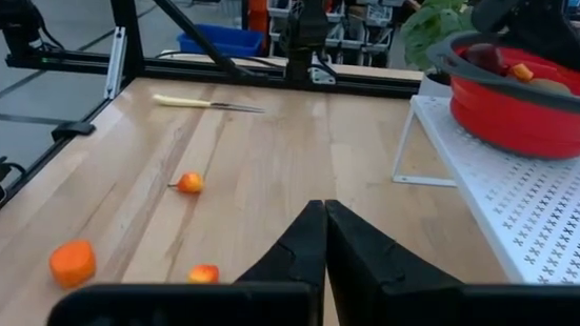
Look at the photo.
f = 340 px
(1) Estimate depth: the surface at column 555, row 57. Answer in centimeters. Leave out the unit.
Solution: 30.4
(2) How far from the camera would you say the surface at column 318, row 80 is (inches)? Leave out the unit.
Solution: 29.5
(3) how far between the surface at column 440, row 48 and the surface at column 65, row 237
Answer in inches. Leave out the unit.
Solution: 18.0
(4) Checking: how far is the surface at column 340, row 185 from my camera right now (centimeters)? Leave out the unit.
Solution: 49.5
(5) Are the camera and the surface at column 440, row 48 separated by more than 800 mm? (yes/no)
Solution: no
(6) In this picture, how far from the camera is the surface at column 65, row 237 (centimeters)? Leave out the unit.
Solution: 38.3
